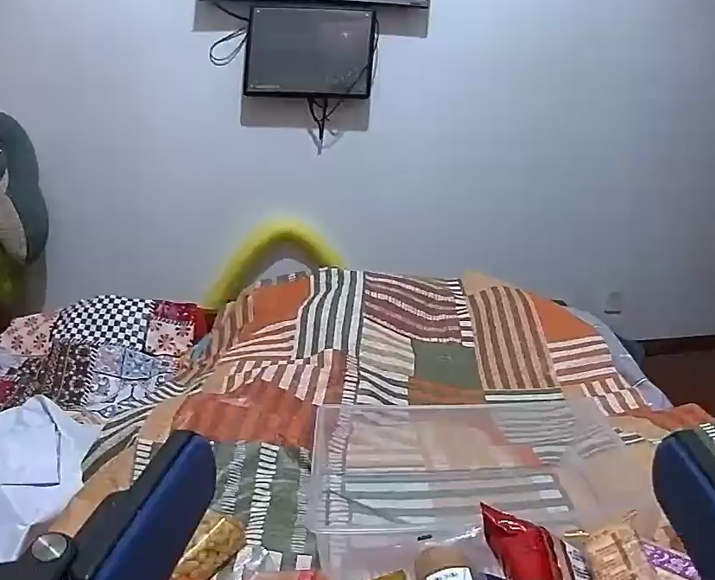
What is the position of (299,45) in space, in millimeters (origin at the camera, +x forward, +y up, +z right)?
(1504, 744, -198)

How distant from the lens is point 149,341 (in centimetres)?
110.8

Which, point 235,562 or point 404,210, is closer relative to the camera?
point 235,562

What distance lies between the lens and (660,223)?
189.5 cm

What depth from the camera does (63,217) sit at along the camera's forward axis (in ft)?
5.455

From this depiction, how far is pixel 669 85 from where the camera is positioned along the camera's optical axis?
5.587 ft

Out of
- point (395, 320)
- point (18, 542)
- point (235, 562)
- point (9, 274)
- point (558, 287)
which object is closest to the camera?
point (235, 562)

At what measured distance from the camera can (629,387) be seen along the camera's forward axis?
0.752 meters

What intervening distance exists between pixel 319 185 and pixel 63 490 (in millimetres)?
1305

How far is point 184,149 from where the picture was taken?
5.403ft

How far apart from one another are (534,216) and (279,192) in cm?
90.6

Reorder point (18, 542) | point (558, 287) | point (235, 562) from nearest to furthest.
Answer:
point (235, 562), point (18, 542), point (558, 287)

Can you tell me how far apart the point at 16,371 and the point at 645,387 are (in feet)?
3.962

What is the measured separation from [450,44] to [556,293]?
101.8 cm

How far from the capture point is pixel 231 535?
0.382 meters

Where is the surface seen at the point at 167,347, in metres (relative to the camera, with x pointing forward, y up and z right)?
(1.116, -0.125, -0.421)

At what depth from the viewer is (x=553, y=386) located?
78.2 centimetres

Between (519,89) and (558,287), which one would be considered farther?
(558,287)

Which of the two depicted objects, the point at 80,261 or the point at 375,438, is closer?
the point at 375,438

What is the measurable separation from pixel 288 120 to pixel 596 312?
4.590 ft

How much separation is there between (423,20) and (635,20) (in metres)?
0.829

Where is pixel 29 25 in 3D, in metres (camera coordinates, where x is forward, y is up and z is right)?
(1.441, 0.904, -1.197)

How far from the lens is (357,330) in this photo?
0.810m
